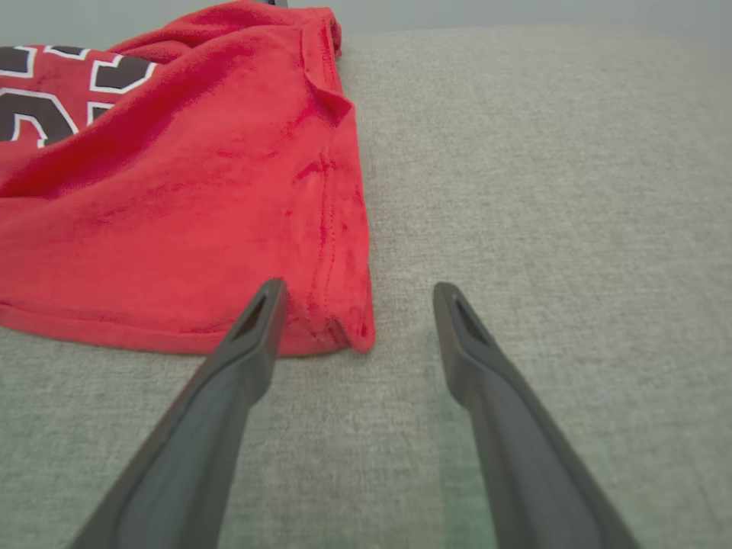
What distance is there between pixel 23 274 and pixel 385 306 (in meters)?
0.132

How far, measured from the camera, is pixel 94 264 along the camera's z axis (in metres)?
0.135

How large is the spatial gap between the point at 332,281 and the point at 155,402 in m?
0.062

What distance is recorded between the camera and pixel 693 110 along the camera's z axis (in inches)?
7.84

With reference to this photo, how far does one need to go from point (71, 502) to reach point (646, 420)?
156 mm

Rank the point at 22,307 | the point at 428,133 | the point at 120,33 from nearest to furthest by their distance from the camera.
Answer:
the point at 22,307 → the point at 428,133 → the point at 120,33

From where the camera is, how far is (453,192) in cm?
15.6

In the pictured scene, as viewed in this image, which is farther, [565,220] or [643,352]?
[565,220]

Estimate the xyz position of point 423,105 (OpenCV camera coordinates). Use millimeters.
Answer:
(31, -92, 201)

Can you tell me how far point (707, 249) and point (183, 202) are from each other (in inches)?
8.04

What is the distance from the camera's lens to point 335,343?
0.115m

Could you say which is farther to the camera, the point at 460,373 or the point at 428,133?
the point at 428,133

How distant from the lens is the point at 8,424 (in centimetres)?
10.4

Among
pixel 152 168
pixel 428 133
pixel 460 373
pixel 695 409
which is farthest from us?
pixel 428 133

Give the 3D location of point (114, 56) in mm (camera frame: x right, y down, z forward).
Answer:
(-130, -112, 185)

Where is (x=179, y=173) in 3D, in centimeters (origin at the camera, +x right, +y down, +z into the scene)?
(-7.9, -4.3, 15.6)

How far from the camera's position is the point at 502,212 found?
14.9 centimetres

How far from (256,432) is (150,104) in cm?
16.3

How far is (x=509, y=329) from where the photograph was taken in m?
0.118

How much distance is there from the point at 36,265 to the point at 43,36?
2.178ft

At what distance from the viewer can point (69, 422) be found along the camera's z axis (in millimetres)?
104

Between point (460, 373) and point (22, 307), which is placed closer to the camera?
point (460, 373)

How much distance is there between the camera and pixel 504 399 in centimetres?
7.0
